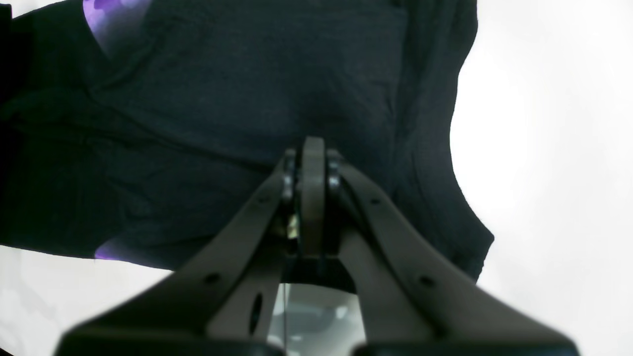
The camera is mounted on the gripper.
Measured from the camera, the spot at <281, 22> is 170 millimeters away.
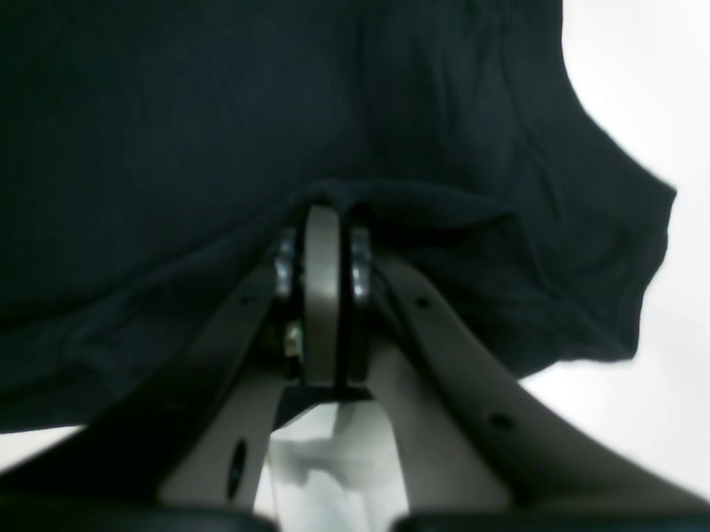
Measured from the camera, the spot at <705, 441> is 199 millimeters away.
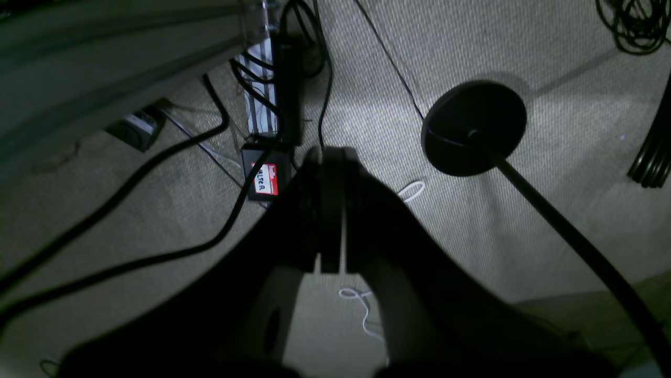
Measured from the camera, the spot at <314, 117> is 632 millimeters away.
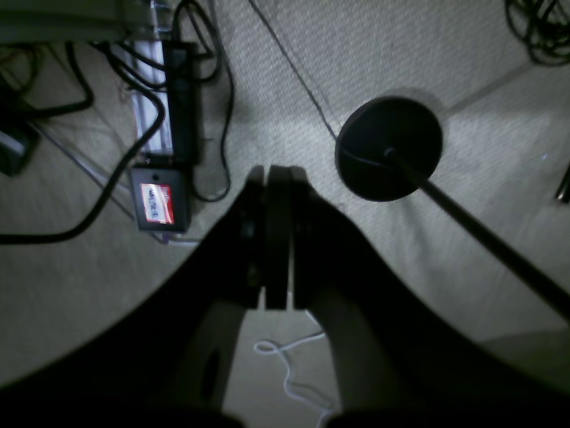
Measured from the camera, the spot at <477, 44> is 601 millimeters away.
